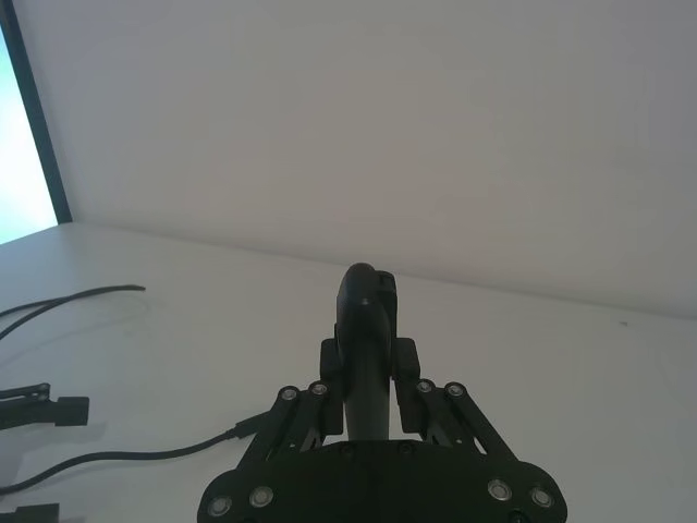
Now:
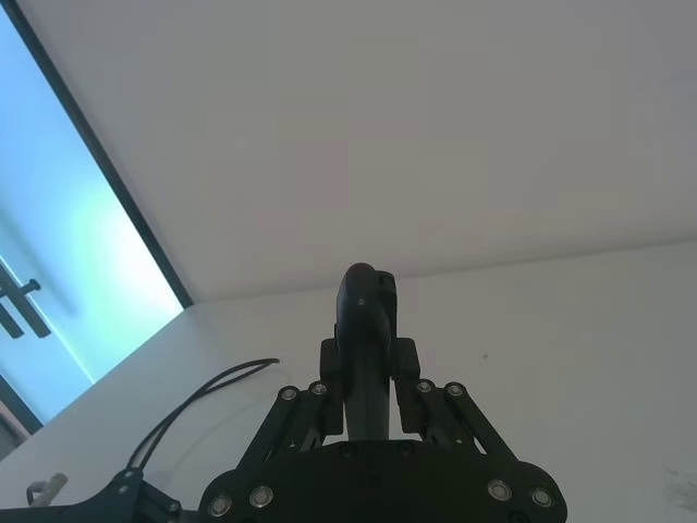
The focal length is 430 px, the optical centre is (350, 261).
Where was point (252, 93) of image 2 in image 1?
[218, 16]
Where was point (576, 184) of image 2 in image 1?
[496, 222]
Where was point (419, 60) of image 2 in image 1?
[400, 54]
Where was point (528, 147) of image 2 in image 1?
[468, 174]
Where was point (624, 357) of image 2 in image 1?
[498, 382]
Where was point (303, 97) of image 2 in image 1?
[272, 43]
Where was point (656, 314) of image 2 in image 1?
[531, 352]
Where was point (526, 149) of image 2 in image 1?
[465, 175]
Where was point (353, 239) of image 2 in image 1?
[275, 205]
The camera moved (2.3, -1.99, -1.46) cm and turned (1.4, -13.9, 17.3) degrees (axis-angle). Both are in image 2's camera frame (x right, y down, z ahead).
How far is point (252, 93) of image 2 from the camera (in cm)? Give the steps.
Match in image 1: (218, 16)
Lens distortion: small
Without the rotation = (218, 16) rotated by (-1.4, 13.9, -17.3) degrees = (266, 75)
Shift in y = 75 - 93 = -18 px
Pixels from centre = 75 - 261 = -186 px
Depth = (focal length · move down - pixels from centre · move ahead) / shift = (430 · (-1.99) - (-186) · (-1.46)) / (-18) = (-855.7 - 271.56) / (-18) = -1127.26 / (-18) = 62.6 cm
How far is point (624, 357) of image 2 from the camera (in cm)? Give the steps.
Match in image 1: (498, 382)
Lens distortion: small
Without the rotation = (498, 382) rotated by (-1.4, 13.9, -17.3) degrees = (665, 337)
Shift in x = 665 - 624 = 41 px
Pixels from centre = 665 - 350 = 315 px
Depth = (focal length · move right - pixels from centre · move ahead) / shift = (430 · 2.3 - 315 · (-1.46)) / 41 = (989 - (-459.9)) / 41 = 1448.9 / 41 = 35.3 cm
